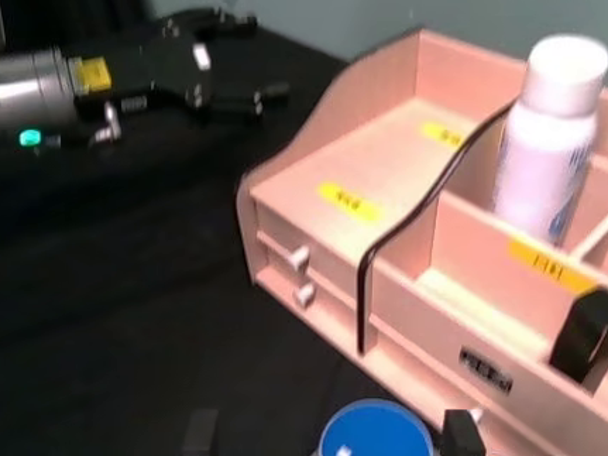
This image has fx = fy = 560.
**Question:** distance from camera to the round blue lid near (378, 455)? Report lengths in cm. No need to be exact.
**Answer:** 26 centimeters

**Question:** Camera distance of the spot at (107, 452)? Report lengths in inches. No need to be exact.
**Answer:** 13 inches

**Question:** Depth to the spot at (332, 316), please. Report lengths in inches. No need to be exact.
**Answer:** 15 inches

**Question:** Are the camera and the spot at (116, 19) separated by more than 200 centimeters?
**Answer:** no

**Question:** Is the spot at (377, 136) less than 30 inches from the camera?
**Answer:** yes

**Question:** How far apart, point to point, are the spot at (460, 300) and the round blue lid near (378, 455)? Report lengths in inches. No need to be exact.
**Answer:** 5 inches

